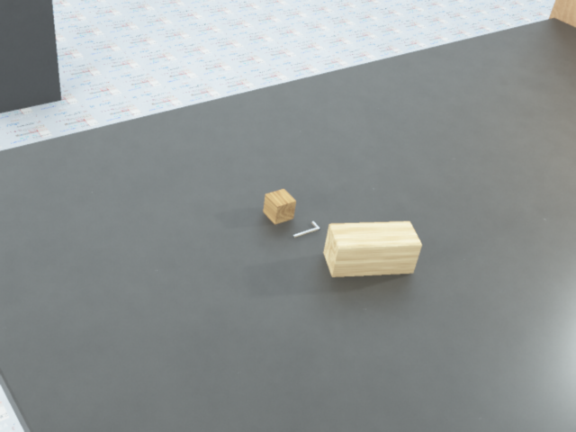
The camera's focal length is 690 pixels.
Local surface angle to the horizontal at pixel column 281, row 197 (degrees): 0
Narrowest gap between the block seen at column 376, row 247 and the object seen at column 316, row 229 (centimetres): 4
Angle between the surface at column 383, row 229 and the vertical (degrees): 90
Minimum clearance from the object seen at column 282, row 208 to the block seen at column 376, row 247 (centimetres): 7
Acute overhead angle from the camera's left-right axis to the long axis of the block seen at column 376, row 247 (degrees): 11
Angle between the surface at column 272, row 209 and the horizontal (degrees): 89
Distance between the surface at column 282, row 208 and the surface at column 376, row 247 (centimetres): 13
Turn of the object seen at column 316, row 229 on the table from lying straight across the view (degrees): 33
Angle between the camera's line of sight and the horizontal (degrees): 38
